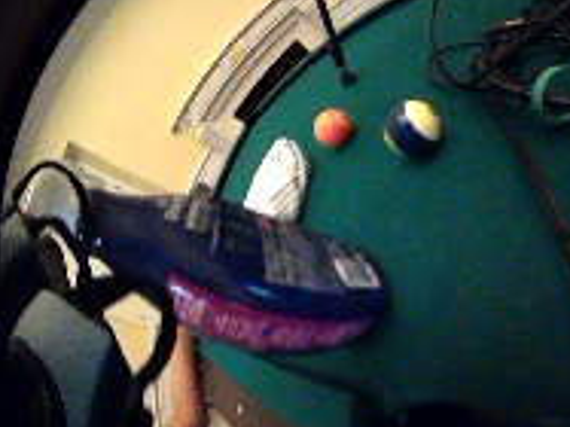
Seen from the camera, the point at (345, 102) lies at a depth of 46.3 centimetres.
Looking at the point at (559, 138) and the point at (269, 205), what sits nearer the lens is the point at (559, 138).
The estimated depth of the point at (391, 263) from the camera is 19.8 centimetres.
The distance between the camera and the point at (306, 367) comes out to 23.6 centimetres.
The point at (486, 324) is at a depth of 10.3 centimetres.
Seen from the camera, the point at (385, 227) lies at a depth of 22.5 centimetres.
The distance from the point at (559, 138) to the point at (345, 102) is 41.5 centimetres.
